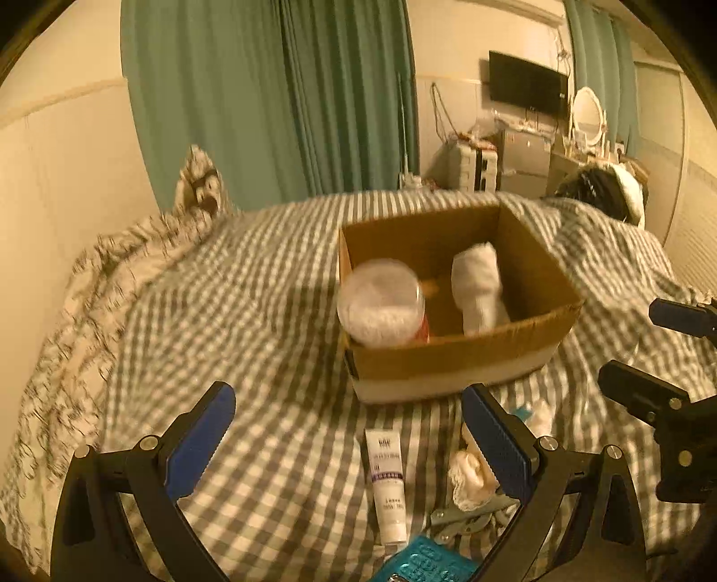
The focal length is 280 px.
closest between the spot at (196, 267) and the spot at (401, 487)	The spot at (401, 487)
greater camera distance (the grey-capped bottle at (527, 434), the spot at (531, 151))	Not in this picture
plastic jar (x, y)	(381, 302)
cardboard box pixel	(453, 358)
